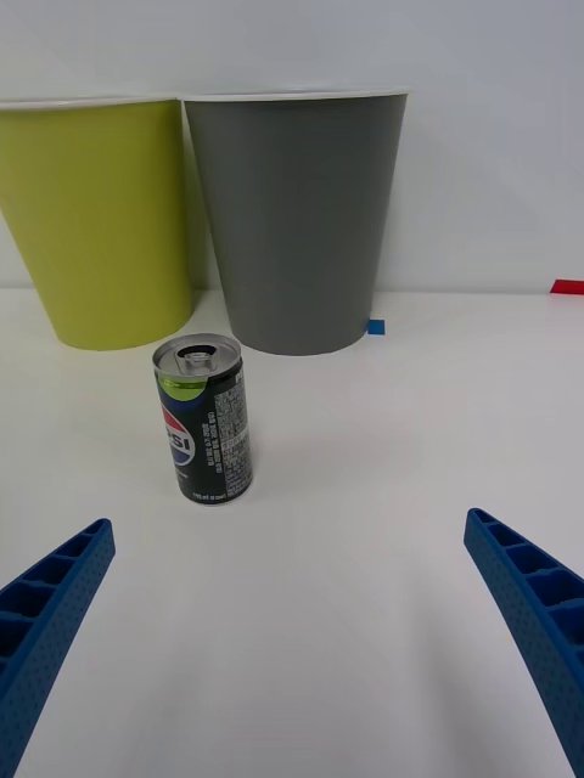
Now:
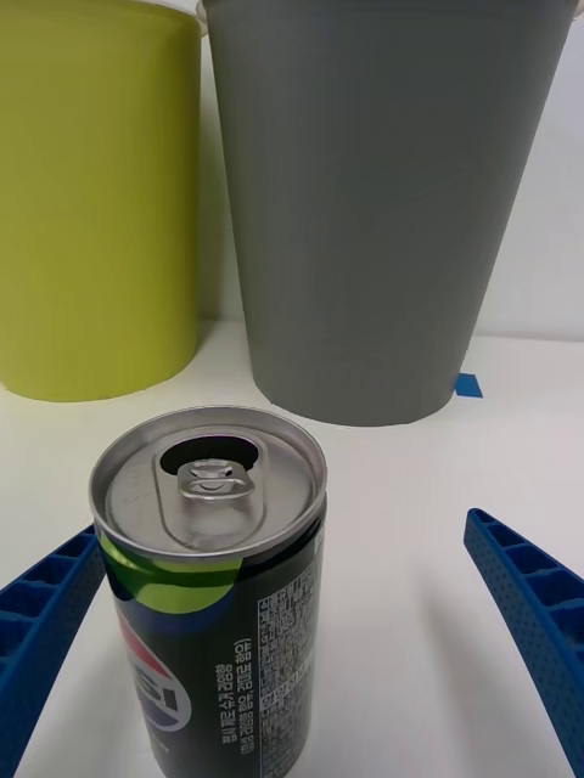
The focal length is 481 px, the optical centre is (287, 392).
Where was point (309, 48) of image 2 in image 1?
[242, 137]
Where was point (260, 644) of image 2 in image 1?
[218, 415]
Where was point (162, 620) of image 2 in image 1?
[181, 404]
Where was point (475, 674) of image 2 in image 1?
[334, 462]
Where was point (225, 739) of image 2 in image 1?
[209, 463]
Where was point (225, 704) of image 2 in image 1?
[207, 444]
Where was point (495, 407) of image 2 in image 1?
[391, 340]
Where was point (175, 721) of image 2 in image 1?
[189, 456]
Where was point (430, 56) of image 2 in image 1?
[308, 140]
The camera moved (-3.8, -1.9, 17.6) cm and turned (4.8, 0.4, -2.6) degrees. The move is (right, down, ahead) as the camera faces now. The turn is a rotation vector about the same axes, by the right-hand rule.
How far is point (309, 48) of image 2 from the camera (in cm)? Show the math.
In image 1: (242, 137)
Lens distortion: too large to triangulate
Estimated depth ~ 20.0 cm
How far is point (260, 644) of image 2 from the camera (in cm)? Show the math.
In image 1: (218, 415)
Lens distortion: small
Without the rotation = (218, 415) rotated by (-4.8, -0.4, 2.6) degrees = (212, 452)
Shift in y = 452 - 644 = -192 px
Pixels from centre = 452 - 392 = 60 px
Depth = (focal length * move down - pixels from centre * move ahead) / shift = (481 * (-1.9) - 60 * 17.6) / (-192) = (-913.9 - 1056) / (-192) = -1969.9 / (-192) = 10.3 cm
